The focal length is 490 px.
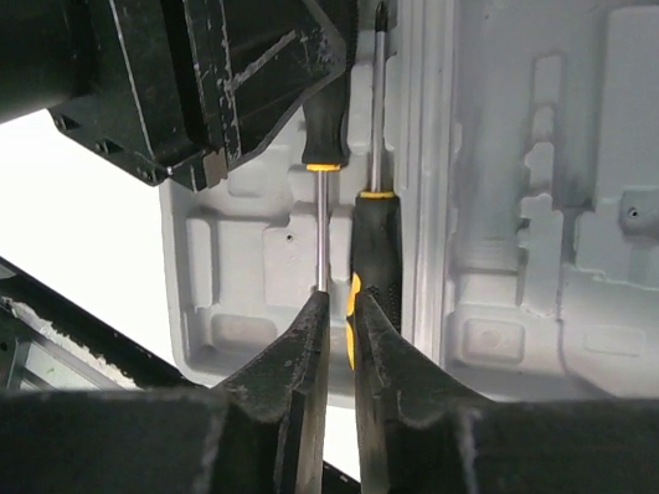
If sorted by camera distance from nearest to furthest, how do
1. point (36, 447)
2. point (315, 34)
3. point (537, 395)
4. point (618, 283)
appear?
point (36, 447) → point (315, 34) → point (618, 283) → point (537, 395)

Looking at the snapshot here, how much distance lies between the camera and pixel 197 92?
0.114 m

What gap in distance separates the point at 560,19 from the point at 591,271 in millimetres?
96

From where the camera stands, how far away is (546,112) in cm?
18.0

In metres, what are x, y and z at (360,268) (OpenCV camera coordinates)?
(0.013, 0.009, 0.204)

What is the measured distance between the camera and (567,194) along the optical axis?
0.591ft

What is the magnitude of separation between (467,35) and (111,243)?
211 millimetres

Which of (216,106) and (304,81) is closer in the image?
(216,106)

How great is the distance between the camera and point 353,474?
0.252 meters

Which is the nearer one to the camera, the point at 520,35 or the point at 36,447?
the point at 36,447

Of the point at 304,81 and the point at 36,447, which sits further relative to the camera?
the point at 304,81

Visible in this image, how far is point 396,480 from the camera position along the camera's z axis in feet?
0.183

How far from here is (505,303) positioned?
20.2 cm

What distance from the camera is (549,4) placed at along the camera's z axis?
0.580 feet

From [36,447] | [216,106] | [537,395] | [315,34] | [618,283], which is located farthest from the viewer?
[537,395]

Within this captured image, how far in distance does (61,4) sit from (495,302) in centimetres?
17.8

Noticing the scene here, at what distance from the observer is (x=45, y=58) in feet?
0.301

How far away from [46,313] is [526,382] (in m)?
0.277

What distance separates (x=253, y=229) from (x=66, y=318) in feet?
0.496

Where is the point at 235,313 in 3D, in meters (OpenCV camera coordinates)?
(-0.047, 0.033, 0.246)

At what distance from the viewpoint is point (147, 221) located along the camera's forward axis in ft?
0.859

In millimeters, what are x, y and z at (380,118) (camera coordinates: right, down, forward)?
(20, -51, 193)

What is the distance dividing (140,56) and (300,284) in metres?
0.139
